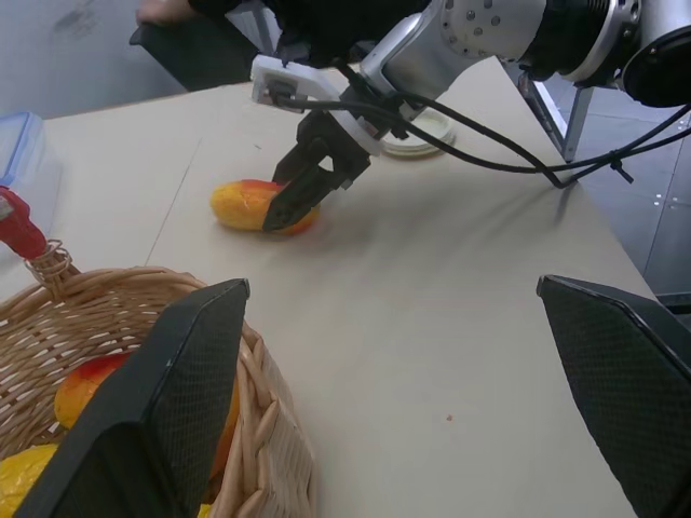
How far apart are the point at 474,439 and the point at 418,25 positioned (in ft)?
0.911

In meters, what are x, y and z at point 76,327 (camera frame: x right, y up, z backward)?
(-0.166, -0.041, -0.260)

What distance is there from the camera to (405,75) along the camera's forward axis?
12.50 inches

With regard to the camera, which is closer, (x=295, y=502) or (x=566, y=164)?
(x=295, y=502)

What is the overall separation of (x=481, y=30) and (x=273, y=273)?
24.1 cm

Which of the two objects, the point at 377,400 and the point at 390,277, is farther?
the point at 390,277

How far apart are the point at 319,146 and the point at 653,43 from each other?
234mm

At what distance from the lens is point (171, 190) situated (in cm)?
49.6

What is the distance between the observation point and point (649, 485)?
67mm

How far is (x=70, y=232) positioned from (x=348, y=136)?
0.344m

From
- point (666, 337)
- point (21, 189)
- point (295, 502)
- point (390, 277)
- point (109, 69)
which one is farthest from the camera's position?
point (109, 69)

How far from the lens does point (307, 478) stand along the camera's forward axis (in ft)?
0.717

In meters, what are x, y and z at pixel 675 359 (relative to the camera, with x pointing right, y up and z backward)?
(0.049, -0.015, -0.062)

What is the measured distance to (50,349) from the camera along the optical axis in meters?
0.255

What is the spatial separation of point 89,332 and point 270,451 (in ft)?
0.561

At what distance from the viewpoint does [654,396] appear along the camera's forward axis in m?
0.066

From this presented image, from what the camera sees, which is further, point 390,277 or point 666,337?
point 390,277

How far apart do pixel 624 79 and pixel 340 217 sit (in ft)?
0.795

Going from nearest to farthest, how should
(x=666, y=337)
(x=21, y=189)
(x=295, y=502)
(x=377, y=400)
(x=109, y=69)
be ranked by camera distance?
(x=666, y=337)
(x=295, y=502)
(x=377, y=400)
(x=21, y=189)
(x=109, y=69)

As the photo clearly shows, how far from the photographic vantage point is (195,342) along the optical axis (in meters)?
0.072

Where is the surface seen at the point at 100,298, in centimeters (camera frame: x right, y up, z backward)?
(-15.0, -2.3, -25.8)

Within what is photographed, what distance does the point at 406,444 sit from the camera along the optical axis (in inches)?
9.62

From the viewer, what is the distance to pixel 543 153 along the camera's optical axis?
16.27 inches
